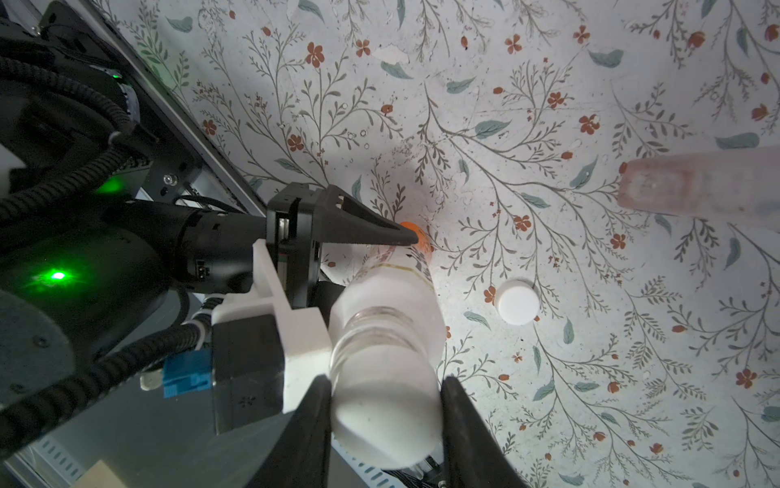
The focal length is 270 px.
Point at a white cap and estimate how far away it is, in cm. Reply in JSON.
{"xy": [383, 417], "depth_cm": 8.5}
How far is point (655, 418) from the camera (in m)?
0.28
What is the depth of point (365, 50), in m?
0.25
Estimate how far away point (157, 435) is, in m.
0.36
